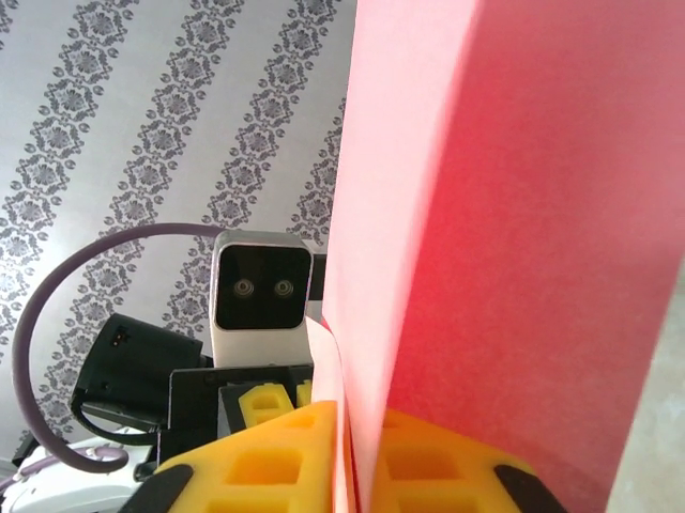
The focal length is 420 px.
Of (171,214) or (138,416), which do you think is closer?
(138,416)

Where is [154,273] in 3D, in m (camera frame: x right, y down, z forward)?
(-0.303, 0.019, 0.674)

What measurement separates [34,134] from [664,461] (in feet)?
2.67

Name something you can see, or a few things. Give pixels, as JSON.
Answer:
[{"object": "sheet", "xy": [514, 213]}]

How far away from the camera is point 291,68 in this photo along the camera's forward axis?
65.0 centimetres

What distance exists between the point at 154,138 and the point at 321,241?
0.30 m

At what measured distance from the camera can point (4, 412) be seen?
65.7 centimetres

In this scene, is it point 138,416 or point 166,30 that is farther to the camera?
point 166,30

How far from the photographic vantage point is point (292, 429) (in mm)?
75

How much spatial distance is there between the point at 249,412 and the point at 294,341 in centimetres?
4.4

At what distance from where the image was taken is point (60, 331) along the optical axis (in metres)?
0.67

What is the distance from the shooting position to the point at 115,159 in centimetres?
63.4

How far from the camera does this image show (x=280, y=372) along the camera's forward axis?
19.8 centimetres

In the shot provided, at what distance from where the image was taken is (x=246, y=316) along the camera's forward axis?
18.5 centimetres

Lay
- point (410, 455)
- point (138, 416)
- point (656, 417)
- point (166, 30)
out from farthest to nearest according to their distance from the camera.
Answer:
1. point (166, 30)
2. point (656, 417)
3. point (138, 416)
4. point (410, 455)

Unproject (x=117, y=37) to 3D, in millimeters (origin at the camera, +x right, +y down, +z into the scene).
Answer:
(-328, -324, 604)

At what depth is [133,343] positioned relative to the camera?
237 millimetres

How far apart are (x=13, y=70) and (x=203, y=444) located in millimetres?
678
